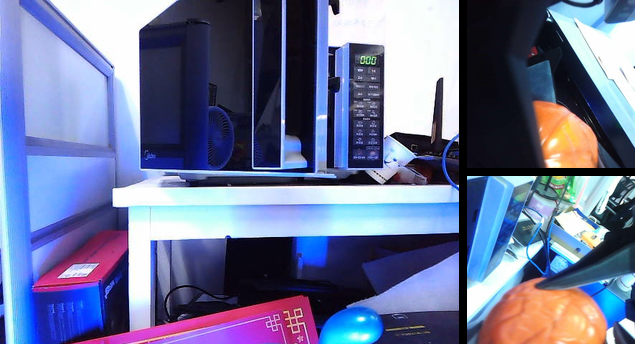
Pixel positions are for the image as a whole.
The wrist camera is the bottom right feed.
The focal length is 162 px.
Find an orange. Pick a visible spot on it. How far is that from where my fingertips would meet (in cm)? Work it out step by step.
Where the fingertips would meet: at (550, 323), depth ≈ 9.5 cm
Orange: at (543, 313), depth ≈ 7.7 cm
Ahead = object depth - fingertip depth = 7.7 - 9.5 = -1.8 cm
Right of the fingertips ≈ -0.1 cm
Down from the fingertips ≈ -1.2 cm
Straight-line distance = √(ahead² + right² + down²) = √((-1.8)² + (-0.1)² + (-1.2)²) = 2.2 cm
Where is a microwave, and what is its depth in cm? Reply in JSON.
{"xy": [482, 225], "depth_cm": 27.5}
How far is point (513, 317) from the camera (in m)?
0.077
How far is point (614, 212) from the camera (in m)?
2.183
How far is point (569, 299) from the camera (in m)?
0.084
